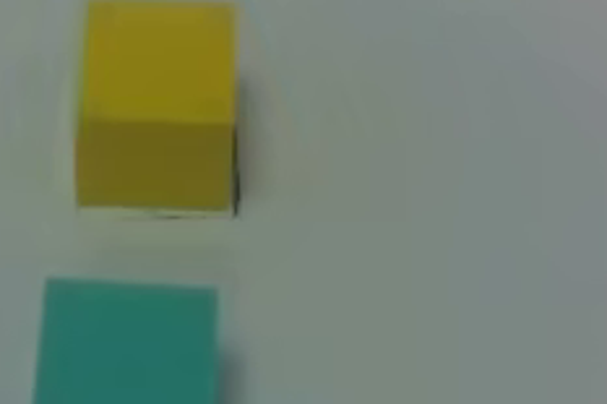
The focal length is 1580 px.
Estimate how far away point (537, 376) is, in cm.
39.8
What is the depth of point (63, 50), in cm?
45.9
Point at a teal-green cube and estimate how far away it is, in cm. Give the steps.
Location: (126, 394)
Opposite edges: (34, 390), (219, 401)
Size in the image = √((219 - 34)² + (401 - 390)²) = 185 px
Physical size ≈ 4.1 cm
Distance = focal length · physical size / size in the image = 1580 · 4.1 / 185 = 35.0 cm
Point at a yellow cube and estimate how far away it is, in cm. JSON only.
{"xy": [155, 102], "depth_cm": 39.9}
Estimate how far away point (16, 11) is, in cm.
46.7
